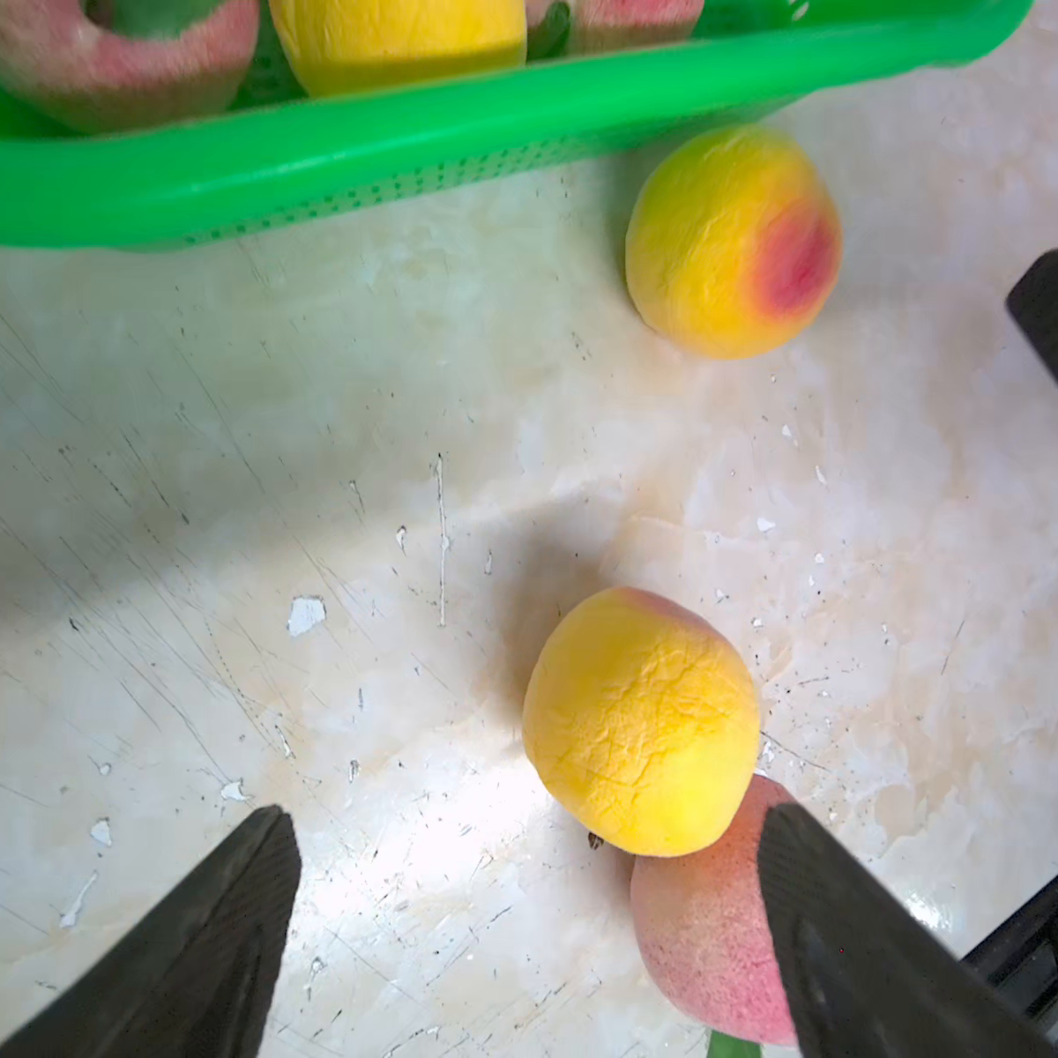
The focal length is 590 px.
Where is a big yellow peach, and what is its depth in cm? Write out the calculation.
Pixel: (734, 240)
Edge pixels: (668, 158), (794, 335)
Size in the image = sqrt((794 - 668)**2 + (335 - 158)**2) = 217 px
Physical size ~ 7.3 cm
Distance = focal length * physical size / size in the image = 590 * 7.3 / 217 = 19.8 cm
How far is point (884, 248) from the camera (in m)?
0.303
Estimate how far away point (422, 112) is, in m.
0.120
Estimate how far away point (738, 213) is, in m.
0.189
